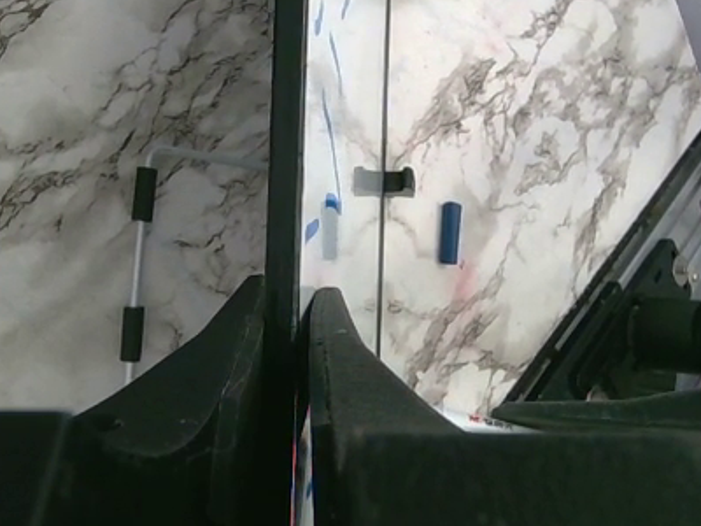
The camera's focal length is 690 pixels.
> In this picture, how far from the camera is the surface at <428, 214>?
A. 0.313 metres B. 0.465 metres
B
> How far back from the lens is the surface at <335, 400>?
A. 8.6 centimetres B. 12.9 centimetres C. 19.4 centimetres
A
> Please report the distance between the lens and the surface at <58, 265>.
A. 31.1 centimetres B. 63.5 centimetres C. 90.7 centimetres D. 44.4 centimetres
A
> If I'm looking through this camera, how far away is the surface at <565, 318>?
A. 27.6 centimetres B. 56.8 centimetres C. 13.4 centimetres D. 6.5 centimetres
B
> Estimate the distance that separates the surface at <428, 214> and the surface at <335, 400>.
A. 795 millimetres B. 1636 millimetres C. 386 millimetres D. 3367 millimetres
C
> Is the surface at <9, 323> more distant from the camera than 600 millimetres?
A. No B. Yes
A
